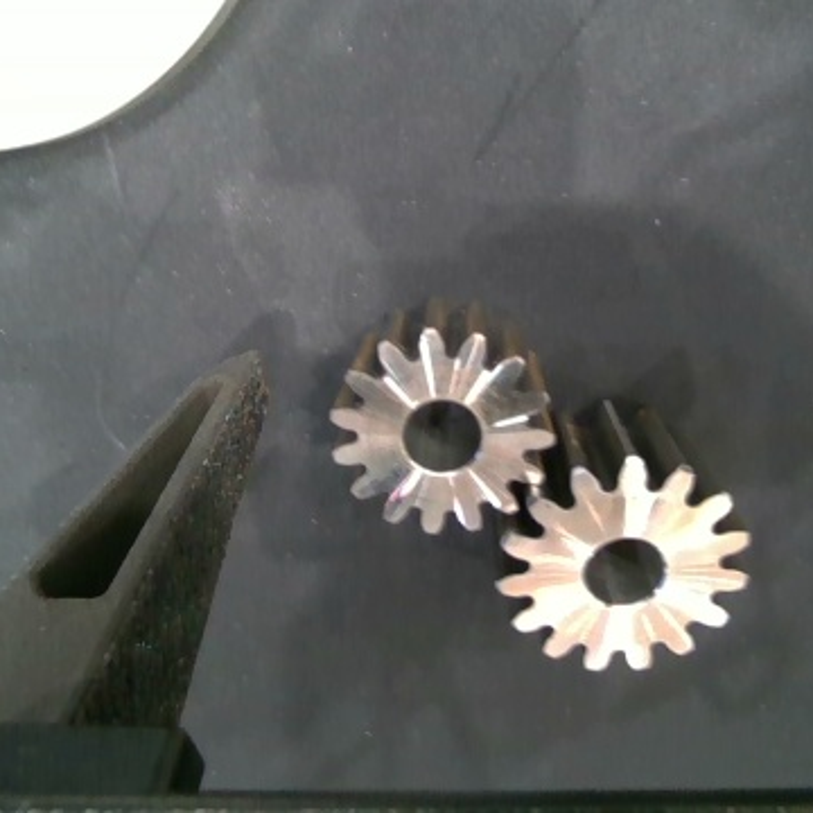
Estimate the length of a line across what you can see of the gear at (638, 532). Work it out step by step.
True size ≈ 4.4 cm
Opposite edges: (582, 644), (678, 455)
Size in pixels = √((678 - 582)² + (644 - 455)²) = 212 px
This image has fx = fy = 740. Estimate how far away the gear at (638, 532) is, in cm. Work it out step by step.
Depth = focal length · true size / size in pixels = 740 · 4.4 / 212 = 15.4 cm
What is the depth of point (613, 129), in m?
0.141
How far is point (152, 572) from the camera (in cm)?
8.0
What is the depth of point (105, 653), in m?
0.070
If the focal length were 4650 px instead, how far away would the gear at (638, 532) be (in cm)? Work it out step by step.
Depth = focal length · true size / size in pixels = 4650 · 4.4 / 212 = 96.5 cm
